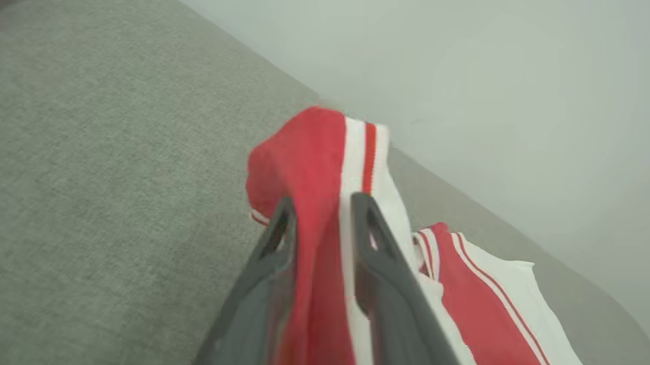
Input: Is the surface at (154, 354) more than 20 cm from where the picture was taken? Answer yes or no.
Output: No
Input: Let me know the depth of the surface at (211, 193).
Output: 20.4 cm
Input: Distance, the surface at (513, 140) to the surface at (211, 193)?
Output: 54.1 cm
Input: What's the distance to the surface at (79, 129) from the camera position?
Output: 18.2 cm
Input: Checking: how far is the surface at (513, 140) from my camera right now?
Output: 59.9 cm
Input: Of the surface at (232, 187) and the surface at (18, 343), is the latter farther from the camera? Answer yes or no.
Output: No
